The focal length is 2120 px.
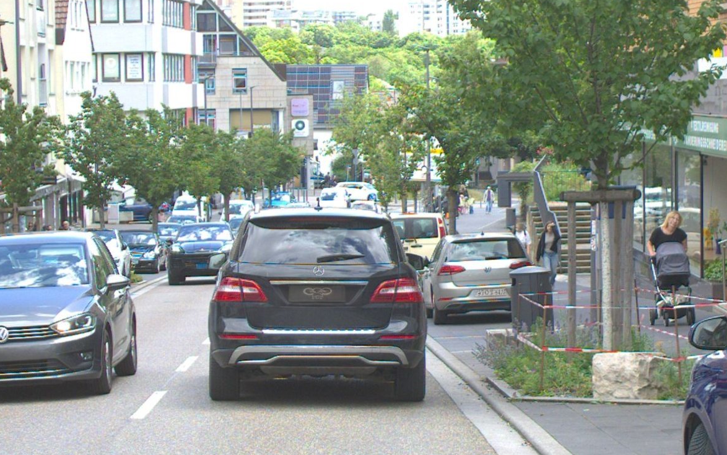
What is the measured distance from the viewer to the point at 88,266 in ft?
71.2

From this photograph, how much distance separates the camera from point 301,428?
16.2 meters

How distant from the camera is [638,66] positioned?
759 inches

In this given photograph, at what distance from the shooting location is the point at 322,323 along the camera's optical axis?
58.0 ft

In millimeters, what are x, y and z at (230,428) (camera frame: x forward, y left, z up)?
(16206, 1016, -1523)

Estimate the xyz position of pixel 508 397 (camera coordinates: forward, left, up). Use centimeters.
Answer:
(1918, -131, -152)

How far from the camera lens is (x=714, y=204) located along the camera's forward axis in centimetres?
3670

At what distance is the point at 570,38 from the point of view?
19921 millimetres

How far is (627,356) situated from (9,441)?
17.9 feet

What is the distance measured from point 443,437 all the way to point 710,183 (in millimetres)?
21814

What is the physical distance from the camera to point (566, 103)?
65.6ft

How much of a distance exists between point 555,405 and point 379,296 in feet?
6.05

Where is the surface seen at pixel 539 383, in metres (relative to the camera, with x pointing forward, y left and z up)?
(19.49, -1.62, -1.42)

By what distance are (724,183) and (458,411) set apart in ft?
64.7

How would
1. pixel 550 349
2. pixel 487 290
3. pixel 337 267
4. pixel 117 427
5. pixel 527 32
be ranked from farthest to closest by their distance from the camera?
pixel 487 290
pixel 550 349
pixel 527 32
pixel 337 267
pixel 117 427

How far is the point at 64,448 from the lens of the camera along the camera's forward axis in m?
14.8

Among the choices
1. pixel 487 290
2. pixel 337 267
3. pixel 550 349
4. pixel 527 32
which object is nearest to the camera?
pixel 337 267

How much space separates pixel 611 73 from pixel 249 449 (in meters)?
6.12

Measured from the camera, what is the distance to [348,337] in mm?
17641

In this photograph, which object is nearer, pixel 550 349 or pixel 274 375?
pixel 274 375

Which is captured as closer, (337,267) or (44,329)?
(337,267)

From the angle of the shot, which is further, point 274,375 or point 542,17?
point 542,17

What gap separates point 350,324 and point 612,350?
449cm
